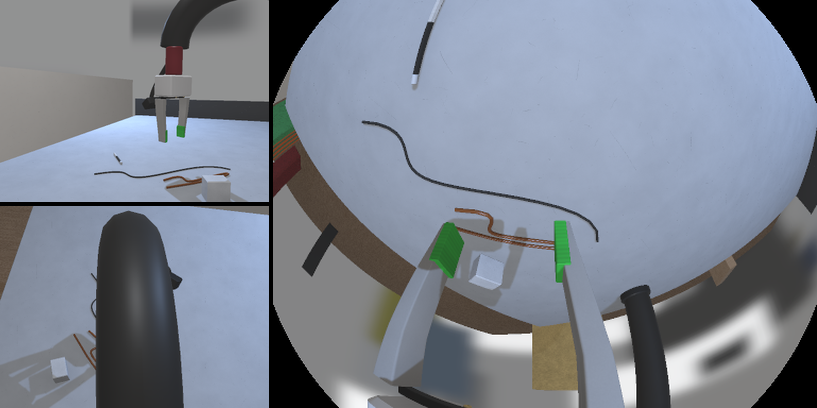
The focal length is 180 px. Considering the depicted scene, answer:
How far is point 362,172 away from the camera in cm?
16.6

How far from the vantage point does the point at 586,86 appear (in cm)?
13.0

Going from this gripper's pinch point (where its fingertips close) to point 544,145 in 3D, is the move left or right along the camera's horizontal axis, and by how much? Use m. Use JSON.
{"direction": "right", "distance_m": 0.028}

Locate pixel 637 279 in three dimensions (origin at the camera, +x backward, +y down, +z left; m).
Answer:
(-0.367, 0.179, -0.223)

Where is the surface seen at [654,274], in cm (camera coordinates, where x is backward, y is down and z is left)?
(-36.3, 17.3, -26.7)

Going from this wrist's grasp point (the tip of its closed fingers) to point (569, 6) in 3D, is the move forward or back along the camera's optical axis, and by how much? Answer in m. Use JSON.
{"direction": "back", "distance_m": 0.042}

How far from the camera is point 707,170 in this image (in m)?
0.18

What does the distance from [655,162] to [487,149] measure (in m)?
0.18

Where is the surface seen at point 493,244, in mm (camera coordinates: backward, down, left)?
(-260, 60, 78)

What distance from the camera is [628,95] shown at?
13.2 cm

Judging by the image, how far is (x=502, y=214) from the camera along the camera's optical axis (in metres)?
0.22

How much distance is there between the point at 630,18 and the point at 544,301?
545 millimetres

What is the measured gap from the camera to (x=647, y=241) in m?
0.27

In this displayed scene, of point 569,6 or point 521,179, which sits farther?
point 521,179

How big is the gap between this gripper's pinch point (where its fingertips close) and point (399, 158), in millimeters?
169

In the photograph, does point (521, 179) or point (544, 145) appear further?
point (521, 179)

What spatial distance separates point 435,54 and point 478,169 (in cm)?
12.8

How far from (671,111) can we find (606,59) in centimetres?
8.7

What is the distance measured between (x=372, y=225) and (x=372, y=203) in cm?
7.6

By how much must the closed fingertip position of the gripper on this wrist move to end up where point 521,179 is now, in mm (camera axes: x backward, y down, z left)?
(-67, -47, -4)

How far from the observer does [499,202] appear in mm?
209

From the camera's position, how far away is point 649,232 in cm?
25.7

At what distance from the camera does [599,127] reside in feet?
0.51

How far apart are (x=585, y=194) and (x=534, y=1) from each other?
8.11 inches
